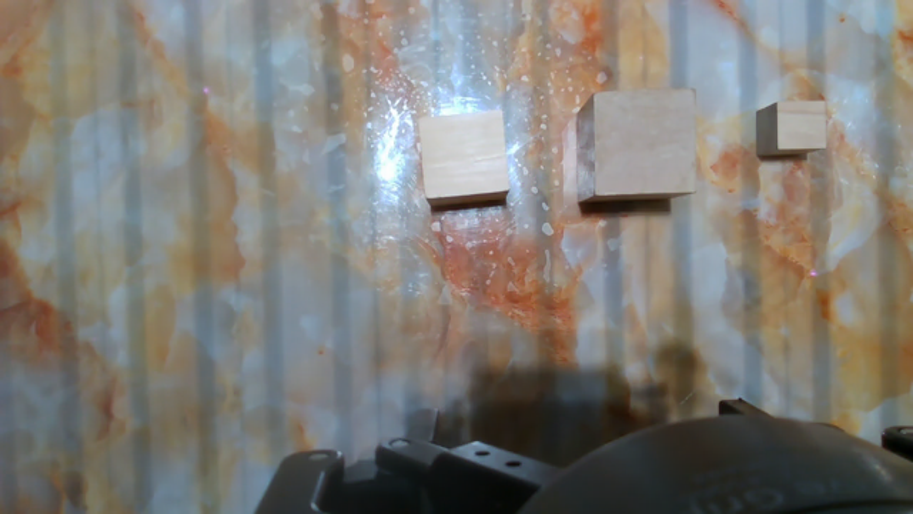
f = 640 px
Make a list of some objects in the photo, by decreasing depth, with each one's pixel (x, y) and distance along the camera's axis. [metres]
1. wooden cube: [783, 127], 0.395 m
2. wooden cube: [464, 156], 0.377 m
3. wooden cube: [632, 144], 0.365 m

